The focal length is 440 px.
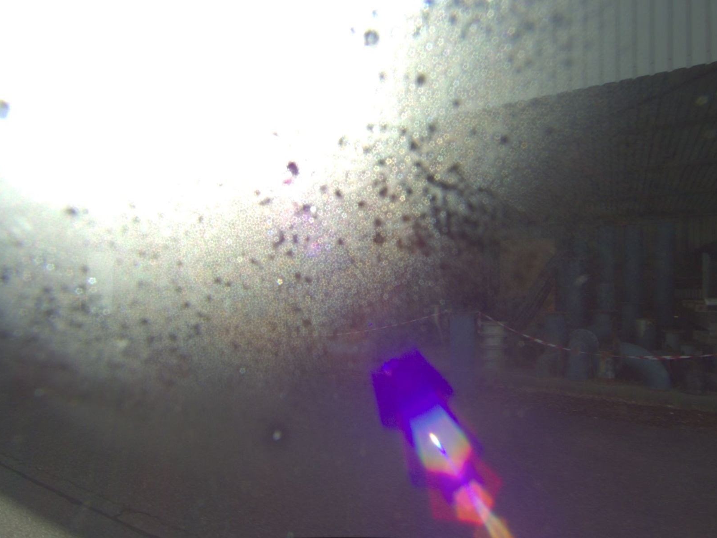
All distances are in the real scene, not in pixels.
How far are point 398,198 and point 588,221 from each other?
26.7 feet

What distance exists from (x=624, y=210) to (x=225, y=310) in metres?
15.9

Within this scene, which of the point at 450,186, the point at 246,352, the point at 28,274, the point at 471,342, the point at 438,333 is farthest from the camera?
the point at 28,274

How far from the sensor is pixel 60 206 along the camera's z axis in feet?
70.3

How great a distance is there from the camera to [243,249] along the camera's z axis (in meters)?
13.7

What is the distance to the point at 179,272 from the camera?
34.1 feet

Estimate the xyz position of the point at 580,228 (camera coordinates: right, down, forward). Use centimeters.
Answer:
(932, -164, 1886)

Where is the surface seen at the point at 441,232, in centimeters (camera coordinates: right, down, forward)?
(402, -173, 2177)

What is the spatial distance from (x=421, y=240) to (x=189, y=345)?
50.6ft

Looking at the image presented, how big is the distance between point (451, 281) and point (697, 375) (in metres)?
11.7

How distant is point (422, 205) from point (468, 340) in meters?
12.8

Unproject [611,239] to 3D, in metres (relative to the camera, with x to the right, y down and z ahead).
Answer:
(4.97, -0.55, 8.87)

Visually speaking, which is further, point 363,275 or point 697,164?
point 363,275

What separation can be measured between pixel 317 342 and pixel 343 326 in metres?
0.82

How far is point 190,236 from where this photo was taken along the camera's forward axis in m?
12.9

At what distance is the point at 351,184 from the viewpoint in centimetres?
1607

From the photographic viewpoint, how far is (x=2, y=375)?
682 cm

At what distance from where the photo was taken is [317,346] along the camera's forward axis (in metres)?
8.24

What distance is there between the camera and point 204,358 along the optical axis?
8265mm

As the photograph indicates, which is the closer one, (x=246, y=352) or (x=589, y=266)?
(x=246, y=352)

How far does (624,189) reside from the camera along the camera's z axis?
1507cm

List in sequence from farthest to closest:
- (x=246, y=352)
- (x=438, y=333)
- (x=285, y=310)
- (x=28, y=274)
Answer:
(x=28, y=274) > (x=285, y=310) > (x=438, y=333) > (x=246, y=352)

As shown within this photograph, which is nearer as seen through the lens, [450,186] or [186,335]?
[186,335]
